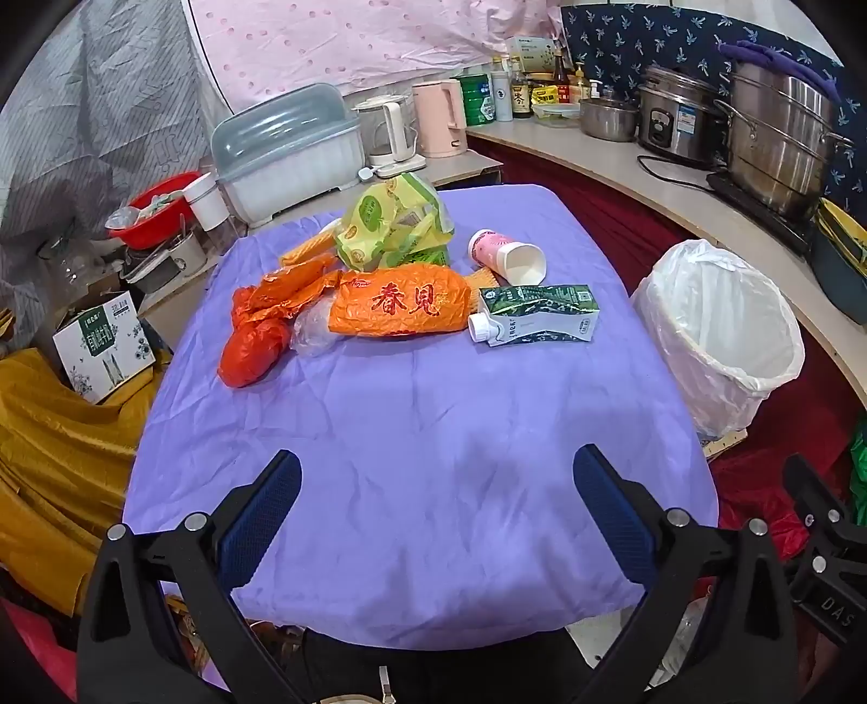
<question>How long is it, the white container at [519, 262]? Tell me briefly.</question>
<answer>About 104 mm.</answer>
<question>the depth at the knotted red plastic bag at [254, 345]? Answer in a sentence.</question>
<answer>It's 319 mm away.</answer>
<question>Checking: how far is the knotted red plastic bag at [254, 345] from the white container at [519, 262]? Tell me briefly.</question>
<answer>Roughly 311 mm in a straight line.</answer>
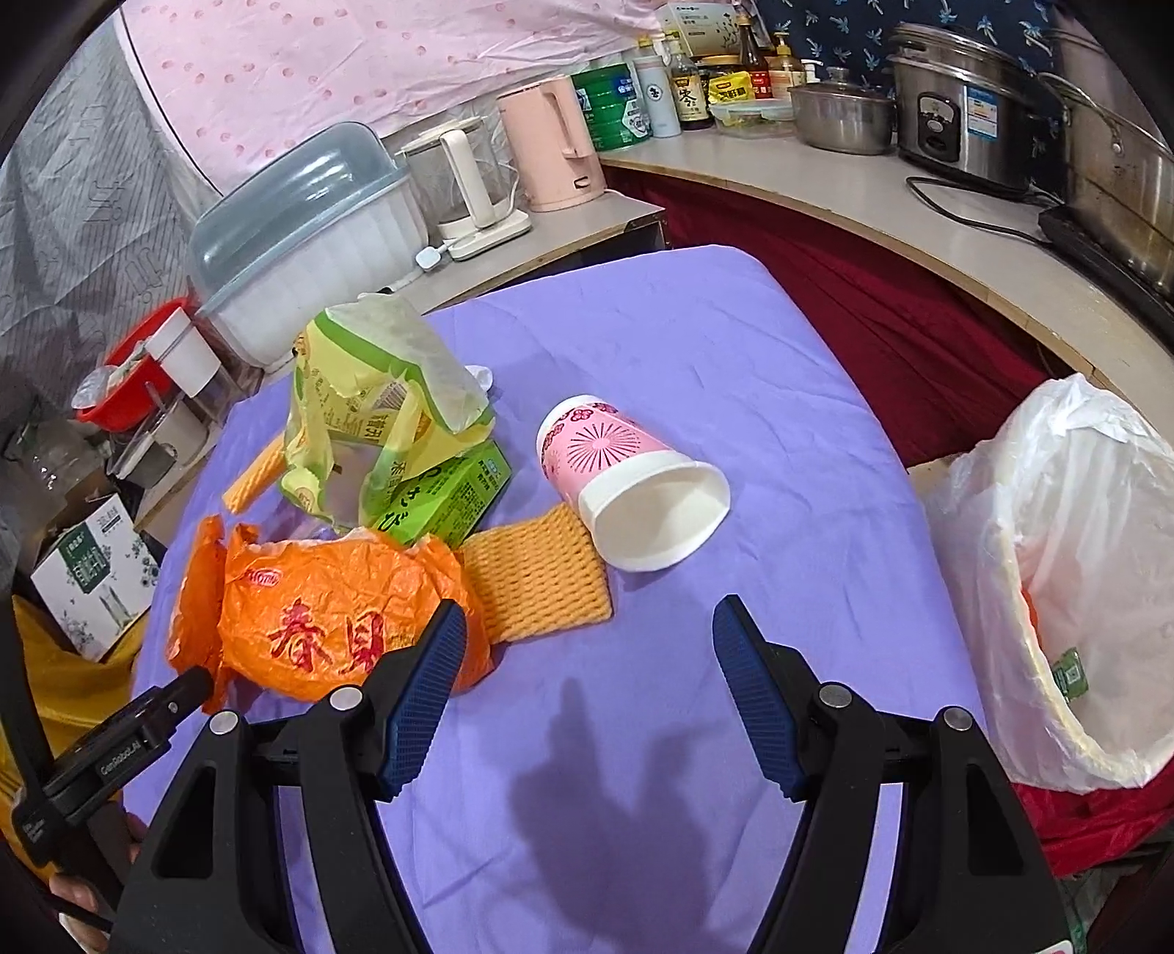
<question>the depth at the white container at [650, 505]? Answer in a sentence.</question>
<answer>It's 193 mm away.</answer>
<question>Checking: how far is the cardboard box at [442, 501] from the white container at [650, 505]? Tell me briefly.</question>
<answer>Roughly 113 mm in a straight line.</answer>
